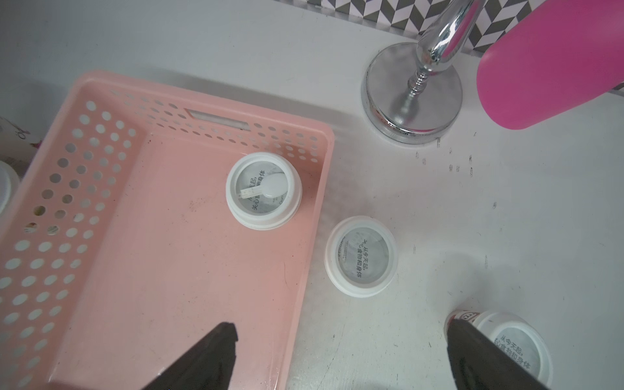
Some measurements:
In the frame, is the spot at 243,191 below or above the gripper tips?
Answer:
above
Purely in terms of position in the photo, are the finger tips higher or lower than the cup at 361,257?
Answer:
lower
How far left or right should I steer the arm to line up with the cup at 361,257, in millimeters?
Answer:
right 29 mm
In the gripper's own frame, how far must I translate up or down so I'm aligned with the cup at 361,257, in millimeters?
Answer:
down 48 mm
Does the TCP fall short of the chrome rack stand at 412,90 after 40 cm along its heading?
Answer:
no
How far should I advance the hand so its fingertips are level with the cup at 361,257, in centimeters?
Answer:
10.3 cm
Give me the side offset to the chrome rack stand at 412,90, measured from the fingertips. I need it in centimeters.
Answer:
right 11.8 cm
